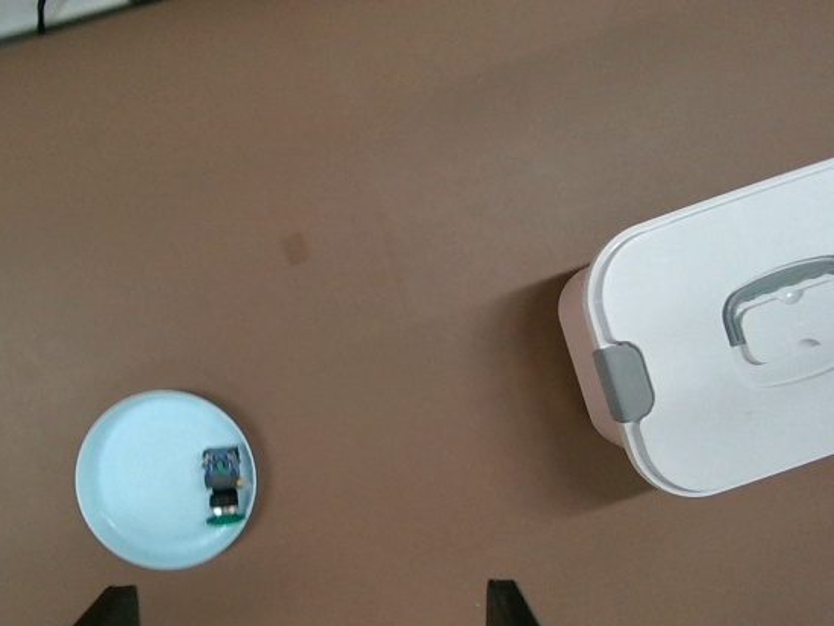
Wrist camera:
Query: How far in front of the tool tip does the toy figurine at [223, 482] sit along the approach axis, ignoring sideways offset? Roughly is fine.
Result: 42 centimetres
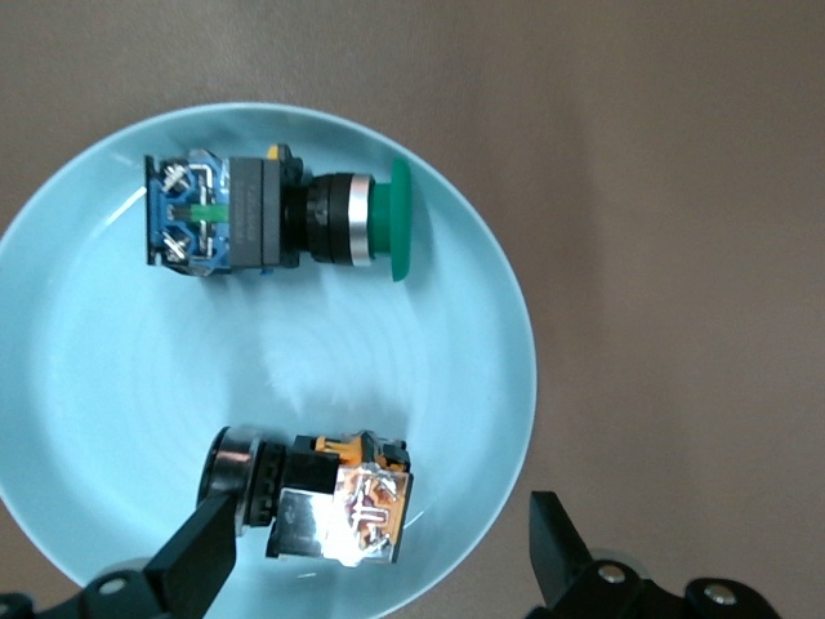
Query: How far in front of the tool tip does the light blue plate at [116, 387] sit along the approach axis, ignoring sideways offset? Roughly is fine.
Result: 2 centimetres
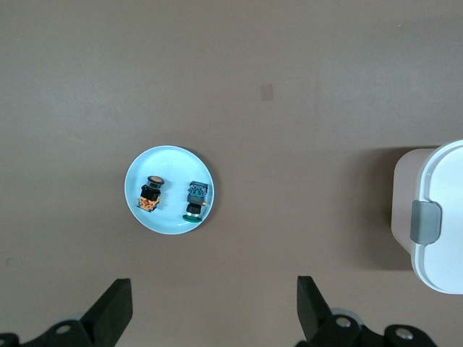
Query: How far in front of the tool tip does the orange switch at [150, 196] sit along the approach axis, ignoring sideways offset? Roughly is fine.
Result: 39 centimetres
